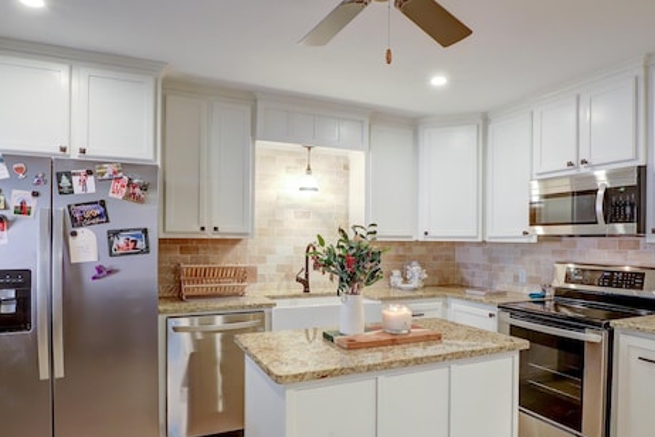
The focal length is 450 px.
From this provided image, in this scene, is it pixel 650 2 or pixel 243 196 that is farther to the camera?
pixel 243 196

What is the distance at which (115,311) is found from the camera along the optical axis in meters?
2.55

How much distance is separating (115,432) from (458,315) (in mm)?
2593

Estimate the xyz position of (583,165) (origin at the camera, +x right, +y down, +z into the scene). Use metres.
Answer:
(1.71, -0.35, 3.00)

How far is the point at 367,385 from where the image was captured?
1.60m

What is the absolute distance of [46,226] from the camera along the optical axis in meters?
2.41

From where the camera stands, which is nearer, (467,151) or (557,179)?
(557,179)

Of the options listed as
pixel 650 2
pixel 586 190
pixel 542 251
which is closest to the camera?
pixel 650 2

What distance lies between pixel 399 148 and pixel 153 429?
292 cm

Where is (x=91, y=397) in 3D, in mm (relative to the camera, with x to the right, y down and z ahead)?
(-1325, 1010, 2490)

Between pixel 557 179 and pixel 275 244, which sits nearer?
pixel 557 179

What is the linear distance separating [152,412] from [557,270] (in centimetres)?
304

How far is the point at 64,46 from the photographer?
267cm

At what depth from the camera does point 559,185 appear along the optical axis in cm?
319

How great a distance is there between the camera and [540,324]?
2.86m

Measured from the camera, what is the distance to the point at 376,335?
1859 mm

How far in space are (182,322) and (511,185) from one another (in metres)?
2.70

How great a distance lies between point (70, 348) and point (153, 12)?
1805 mm

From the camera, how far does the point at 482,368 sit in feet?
5.92

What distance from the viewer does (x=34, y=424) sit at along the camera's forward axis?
2379 millimetres

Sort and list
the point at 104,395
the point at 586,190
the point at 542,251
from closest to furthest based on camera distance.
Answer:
the point at 104,395 → the point at 586,190 → the point at 542,251

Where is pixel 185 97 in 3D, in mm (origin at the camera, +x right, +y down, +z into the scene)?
(-1008, -853, 3263)

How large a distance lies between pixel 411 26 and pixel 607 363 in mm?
2135
